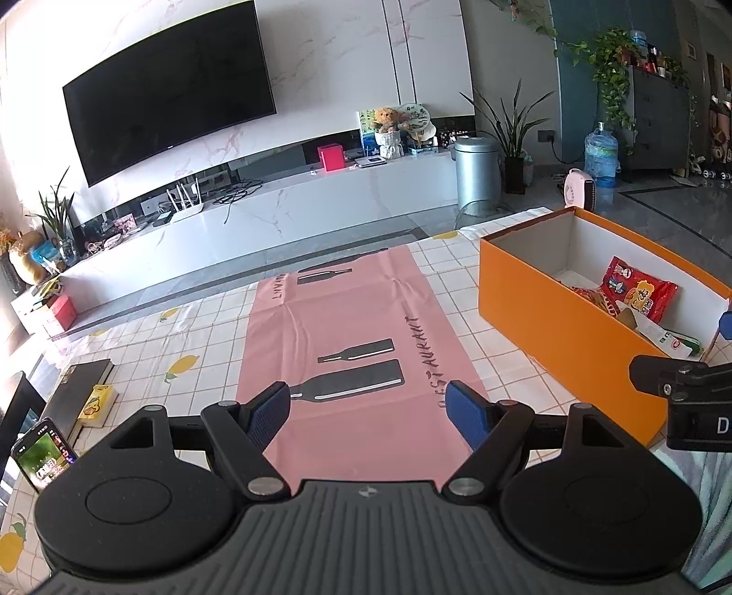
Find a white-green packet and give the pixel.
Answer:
(666,338)

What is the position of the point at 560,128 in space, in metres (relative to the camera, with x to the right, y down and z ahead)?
(1.405, -1.292, 1.950)

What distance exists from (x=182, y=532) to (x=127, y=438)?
42 mm

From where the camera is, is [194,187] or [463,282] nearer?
[463,282]

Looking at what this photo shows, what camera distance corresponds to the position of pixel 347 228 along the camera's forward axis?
5.878 ft

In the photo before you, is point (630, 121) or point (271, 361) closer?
point (271, 361)

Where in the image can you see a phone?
[44,457]

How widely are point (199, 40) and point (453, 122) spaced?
5.020ft

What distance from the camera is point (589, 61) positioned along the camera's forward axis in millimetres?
1512

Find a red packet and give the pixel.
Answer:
(637,288)

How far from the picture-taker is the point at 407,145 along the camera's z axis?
177.7 cm

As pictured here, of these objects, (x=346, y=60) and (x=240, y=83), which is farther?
(x=346, y=60)

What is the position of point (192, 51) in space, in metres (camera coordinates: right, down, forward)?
(-0.880, -1.281, 1.185)

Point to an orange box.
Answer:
(548, 320)

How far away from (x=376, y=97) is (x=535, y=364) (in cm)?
179.2

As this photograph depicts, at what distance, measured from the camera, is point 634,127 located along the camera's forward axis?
1.67 m

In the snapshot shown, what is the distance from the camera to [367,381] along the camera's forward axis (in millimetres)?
390

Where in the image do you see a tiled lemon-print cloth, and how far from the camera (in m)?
[192, 347], 0.493 m

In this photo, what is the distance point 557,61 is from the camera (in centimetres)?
164.2

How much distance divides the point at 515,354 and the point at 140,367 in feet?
1.85

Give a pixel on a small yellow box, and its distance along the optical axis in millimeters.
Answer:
(96, 402), 382 millimeters

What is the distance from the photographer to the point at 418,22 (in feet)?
4.68

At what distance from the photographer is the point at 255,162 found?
5.743ft
